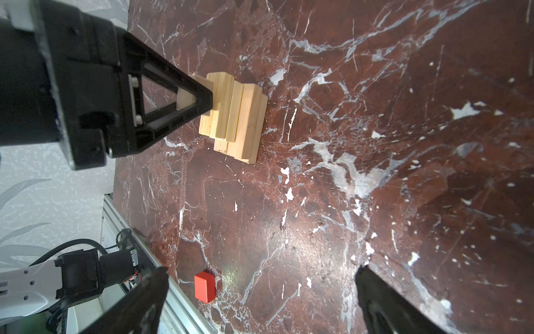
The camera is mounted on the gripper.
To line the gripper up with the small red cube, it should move 3 inches to the left and 7 inches down.
